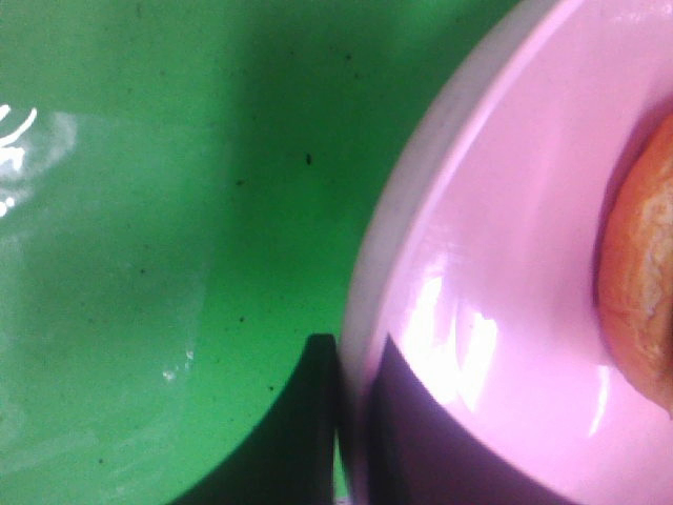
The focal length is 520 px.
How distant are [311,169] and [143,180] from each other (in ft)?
0.157

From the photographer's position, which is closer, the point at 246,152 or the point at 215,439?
the point at 246,152

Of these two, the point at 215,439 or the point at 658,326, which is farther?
the point at 215,439

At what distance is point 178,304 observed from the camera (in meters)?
0.155

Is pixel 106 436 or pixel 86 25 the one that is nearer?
pixel 86 25

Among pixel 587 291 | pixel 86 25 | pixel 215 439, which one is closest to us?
pixel 86 25

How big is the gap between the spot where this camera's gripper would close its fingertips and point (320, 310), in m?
0.055

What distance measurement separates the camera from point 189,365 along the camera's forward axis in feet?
0.532

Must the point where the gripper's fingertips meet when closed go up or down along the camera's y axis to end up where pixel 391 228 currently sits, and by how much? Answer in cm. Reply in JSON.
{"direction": "up", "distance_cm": 3.2}

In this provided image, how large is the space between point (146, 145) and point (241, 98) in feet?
0.093

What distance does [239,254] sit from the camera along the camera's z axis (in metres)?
0.157

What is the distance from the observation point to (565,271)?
14.4cm

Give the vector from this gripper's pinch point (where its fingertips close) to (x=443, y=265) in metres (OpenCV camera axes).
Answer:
(0.025, -0.024, 0.002)

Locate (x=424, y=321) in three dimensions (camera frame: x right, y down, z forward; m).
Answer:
(0.021, 0.021, 0.123)

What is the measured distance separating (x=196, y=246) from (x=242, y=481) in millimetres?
98

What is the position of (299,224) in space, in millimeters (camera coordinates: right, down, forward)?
(-12, -3, 163)

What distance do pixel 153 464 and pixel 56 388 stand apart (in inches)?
1.60

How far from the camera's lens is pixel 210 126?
144 millimetres

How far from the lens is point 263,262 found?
162mm

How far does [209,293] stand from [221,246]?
0.015 m

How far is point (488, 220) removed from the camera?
0.412 ft

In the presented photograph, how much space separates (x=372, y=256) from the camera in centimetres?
9.6

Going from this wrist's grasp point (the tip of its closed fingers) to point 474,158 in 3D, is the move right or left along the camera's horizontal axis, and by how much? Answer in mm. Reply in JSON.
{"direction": "right", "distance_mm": 30}

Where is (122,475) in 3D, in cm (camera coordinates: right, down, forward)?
(-6.6, 7.5, 16.4)

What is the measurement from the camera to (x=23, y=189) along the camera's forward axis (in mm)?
131

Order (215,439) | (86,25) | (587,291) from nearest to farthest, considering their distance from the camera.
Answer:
(86,25) → (587,291) → (215,439)
